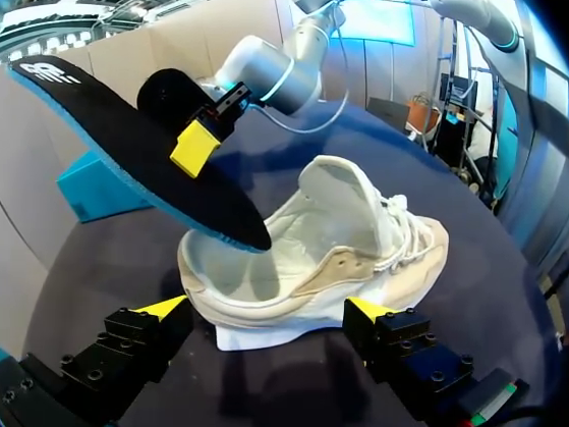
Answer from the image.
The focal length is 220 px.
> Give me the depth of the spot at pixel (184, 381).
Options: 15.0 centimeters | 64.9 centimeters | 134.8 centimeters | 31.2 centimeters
15.0 centimeters
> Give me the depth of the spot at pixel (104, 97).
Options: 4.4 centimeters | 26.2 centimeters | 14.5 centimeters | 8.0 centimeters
8.0 centimeters
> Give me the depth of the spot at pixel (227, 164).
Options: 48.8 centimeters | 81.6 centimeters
48.8 centimeters
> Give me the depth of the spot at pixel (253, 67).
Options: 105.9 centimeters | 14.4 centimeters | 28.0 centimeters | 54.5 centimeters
28.0 centimeters
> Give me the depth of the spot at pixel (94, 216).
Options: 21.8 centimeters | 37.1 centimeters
37.1 centimeters
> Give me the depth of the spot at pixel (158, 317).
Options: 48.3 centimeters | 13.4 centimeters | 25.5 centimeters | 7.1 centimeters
7.1 centimeters
